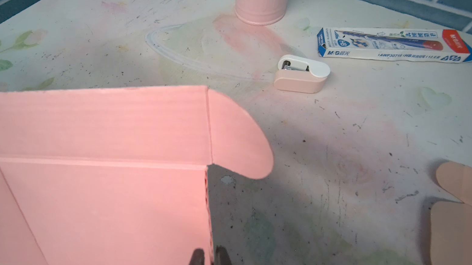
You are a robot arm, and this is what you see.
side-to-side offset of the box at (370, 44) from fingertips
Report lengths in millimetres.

Right: 244 mm.

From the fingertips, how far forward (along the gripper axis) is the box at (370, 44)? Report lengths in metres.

0.267 m.

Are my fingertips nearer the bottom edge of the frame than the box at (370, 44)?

Yes.

